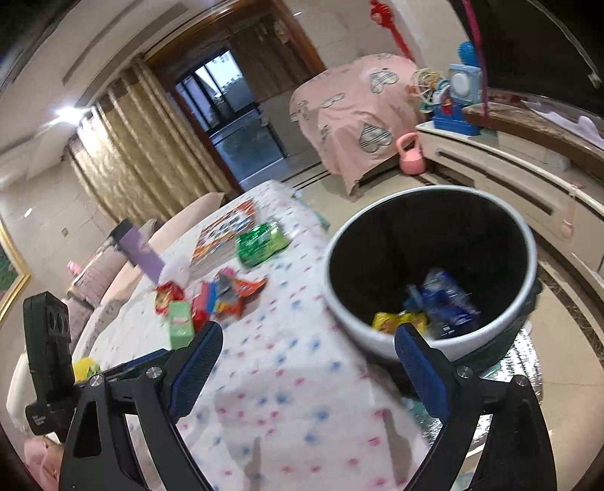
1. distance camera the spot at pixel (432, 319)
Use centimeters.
22.6
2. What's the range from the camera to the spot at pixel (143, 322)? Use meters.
0.407
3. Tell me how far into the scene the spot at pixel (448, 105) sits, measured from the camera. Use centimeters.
71.2
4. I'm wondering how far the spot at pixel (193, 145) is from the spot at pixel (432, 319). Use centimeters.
237.9
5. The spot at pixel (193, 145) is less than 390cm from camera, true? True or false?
true
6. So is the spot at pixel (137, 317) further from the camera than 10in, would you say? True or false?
true
